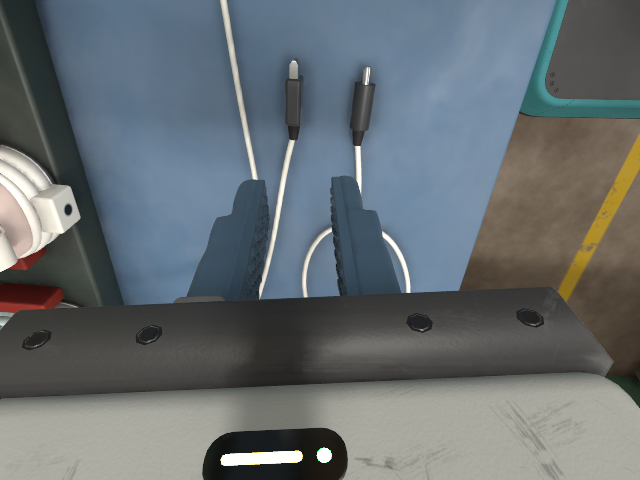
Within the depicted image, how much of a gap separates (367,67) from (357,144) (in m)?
0.044

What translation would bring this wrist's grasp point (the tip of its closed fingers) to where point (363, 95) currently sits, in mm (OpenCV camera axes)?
(33, -64, 55)

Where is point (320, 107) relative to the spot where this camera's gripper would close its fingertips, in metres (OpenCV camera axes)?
(0.009, -0.063, 0.071)

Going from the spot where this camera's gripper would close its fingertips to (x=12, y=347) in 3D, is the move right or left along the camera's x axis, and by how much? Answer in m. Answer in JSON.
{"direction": "left", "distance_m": 0.047}

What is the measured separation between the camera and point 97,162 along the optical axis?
0.263 m

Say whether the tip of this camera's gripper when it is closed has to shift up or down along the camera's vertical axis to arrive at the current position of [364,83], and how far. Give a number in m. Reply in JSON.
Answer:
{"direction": "up", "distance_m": 0.071}

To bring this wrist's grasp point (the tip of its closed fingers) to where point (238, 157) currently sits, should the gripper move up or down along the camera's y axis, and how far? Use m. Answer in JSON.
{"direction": "up", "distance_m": 0.037}

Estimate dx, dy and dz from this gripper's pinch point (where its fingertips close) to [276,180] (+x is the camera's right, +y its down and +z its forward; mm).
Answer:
(-21, -23, 99)

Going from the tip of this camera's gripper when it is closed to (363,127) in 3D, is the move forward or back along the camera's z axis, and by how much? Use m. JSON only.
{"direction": "forward", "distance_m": 0.065}

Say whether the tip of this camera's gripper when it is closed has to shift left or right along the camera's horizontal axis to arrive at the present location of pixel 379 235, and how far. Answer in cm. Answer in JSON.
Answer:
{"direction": "right", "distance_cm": 2.7}

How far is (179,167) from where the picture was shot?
261 mm

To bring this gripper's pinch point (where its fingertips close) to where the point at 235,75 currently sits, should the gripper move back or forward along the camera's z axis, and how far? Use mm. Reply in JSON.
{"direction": "forward", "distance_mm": 61}

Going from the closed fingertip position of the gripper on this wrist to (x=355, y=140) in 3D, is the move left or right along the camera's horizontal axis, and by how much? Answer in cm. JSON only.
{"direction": "right", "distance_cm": 3.0}

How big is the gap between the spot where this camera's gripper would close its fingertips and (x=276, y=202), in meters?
0.111

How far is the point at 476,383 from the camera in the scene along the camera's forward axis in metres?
0.061

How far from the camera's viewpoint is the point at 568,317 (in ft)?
0.235

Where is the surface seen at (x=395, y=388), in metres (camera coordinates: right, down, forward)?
(0.012, 0.023, 0.060)

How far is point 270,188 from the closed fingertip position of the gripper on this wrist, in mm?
108
